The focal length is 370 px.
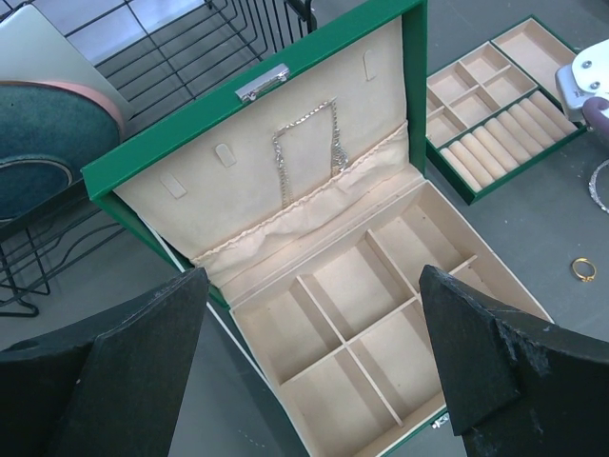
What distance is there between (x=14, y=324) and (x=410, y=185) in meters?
0.456

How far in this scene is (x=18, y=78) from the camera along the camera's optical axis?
0.282m

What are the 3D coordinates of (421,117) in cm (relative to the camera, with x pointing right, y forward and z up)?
(9.3, 30.8, 9.3)

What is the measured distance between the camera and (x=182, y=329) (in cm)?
12.3

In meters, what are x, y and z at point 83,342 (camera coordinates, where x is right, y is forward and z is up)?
(-0.047, 0.076, -0.023)

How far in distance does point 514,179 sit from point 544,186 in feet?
0.105

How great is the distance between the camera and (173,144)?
207mm

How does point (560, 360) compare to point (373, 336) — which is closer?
point (560, 360)

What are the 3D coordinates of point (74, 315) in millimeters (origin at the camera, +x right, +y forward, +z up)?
(-260, 408, -96)

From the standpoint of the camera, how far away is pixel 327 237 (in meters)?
0.353

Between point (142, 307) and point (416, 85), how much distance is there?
0.856ft

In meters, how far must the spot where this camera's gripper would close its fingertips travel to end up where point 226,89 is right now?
0.134

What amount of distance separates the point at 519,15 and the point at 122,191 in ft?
1.752

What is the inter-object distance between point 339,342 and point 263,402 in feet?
0.307

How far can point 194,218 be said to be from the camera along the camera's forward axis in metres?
0.274

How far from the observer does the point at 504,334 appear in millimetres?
84

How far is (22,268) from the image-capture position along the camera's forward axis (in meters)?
0.420

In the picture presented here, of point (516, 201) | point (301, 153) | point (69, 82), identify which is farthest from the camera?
point (516, 201)

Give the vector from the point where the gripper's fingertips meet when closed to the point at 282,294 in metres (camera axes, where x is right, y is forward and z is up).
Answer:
(-0.029, 0.238, -0.049)

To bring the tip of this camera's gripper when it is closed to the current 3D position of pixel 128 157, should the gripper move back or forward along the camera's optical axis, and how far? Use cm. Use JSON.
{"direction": "forward", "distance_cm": 5.9}

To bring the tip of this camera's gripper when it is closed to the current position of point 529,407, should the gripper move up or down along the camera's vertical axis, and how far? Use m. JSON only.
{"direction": "down", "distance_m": 0.017}

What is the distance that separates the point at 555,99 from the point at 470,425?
434 mm

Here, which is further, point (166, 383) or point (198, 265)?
point (198, 265)

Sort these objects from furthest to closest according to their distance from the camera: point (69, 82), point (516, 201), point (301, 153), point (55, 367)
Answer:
point (516, 201) → point (69, 82) → point (301, 153) → point (55, 367)

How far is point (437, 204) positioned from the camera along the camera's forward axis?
36.2 centimetres

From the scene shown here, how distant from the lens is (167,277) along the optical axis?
0.410m

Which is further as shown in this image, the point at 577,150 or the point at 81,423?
the point at 577,150
